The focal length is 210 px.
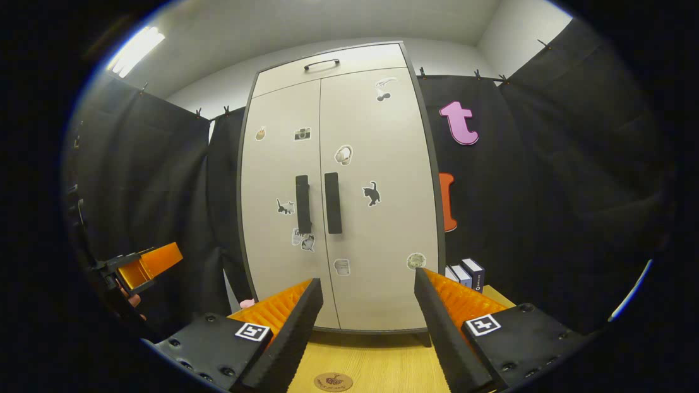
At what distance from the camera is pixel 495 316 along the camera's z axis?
5.9 centimetres

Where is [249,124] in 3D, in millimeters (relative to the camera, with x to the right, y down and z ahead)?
(-319, -253, 542)

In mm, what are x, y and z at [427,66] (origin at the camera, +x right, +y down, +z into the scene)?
(566, -1098, 1113)

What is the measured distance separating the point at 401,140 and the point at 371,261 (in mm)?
323

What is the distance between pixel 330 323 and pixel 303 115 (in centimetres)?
66.1

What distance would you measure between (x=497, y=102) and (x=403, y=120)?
872 millimetres

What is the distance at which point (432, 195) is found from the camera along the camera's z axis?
41.9cm

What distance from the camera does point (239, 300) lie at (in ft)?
3.243

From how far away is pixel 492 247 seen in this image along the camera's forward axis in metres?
0.795

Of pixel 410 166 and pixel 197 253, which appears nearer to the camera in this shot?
pixel 410 166

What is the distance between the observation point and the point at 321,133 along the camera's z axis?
0.480 m

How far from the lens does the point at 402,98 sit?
0.449 meters

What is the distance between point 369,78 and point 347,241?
1.639ft

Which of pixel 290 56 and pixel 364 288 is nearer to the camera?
pixel 364 288

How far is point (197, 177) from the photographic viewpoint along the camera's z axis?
0.884 meters

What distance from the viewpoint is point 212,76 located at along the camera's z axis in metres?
1.349

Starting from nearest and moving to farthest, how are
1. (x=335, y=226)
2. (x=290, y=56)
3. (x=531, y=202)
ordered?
(x=335, y=226), (x=531, y=202), (x=290, y=56)

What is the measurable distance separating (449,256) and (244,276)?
1122 millimetres

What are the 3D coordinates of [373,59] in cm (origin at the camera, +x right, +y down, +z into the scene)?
(6.7, -48.5, 48.8)

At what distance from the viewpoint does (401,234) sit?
0.423 metres

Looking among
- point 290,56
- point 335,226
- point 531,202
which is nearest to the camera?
point 335,226

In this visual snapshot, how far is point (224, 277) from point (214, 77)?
2062 mm

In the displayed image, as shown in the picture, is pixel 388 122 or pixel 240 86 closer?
pixel 388 122
